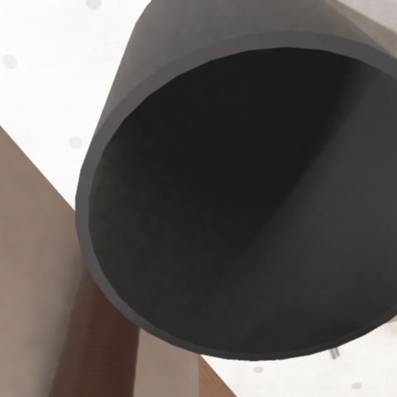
Need to know how much deeper point (50, 278) is than the mug at (272, 180). (Unit: centimetres) Answer in a sentence.
The front-to-back separation from the mug at (272, 180) back to point (50, 278) is 42.8 centimeters.
depth of point (192, 151)
(Unit: centimetres) Answer in a sentence.
Along the camera's viewing axis, point (192, 151) is 22.3 centimeters out.
Who's farther from the camera here, point (65, 60) or point (295, 35)? Answer in a sentence.
Of point (65, 60) and point (295, 35), the camera is farther from point (65, 60).
Estimate the distance that separates point (218, 205) and the mug at (272, 180). (Unit: centimetres) Answer in a sentence.
The distance separating point (218, 205) and the mug at (272, 180) is roughly 2.7 centimeters.
